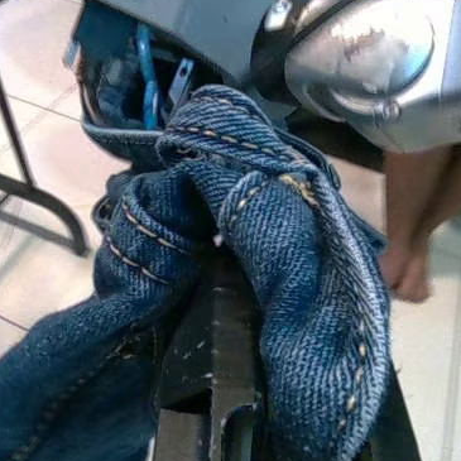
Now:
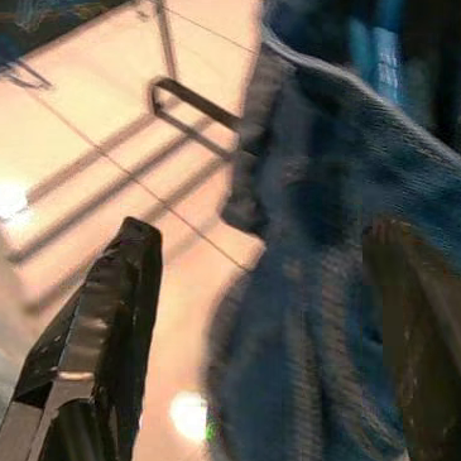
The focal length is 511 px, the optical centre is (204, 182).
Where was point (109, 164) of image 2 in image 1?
out of view
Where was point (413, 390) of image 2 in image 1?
on the gripper
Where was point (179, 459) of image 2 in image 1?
out of view
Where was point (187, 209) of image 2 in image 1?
out of view
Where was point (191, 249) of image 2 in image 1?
out of view
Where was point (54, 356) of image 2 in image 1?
on the gripper
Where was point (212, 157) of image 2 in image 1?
out of view
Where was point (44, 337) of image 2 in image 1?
on the gripper
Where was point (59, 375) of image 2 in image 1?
on the gripper
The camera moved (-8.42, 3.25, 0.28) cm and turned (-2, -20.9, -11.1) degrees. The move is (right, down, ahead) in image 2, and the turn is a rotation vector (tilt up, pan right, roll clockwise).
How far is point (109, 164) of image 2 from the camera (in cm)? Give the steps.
Same point in image 1: out of view, so can't triangulate
Depth by eye ~ 111.3 cm
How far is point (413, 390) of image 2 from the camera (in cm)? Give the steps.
Same point in image 1: it moves with the camera, so can't triangulate
Depth by eye ~ 7.8 cm
